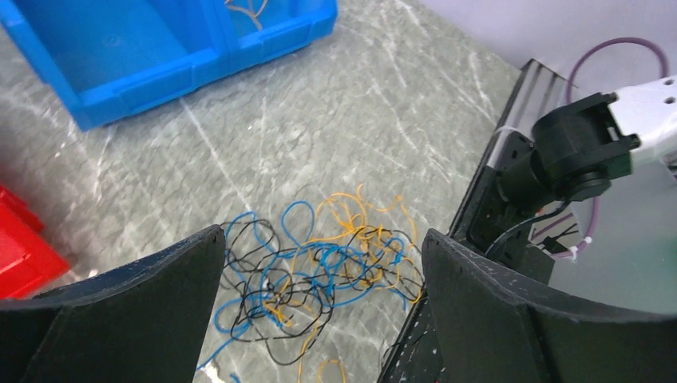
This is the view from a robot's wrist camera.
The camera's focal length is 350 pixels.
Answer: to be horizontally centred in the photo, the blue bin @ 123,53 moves right.
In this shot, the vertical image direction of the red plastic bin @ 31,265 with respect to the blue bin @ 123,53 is down.
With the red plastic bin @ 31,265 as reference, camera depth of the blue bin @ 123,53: farther.
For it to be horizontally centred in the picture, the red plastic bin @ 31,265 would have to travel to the right.
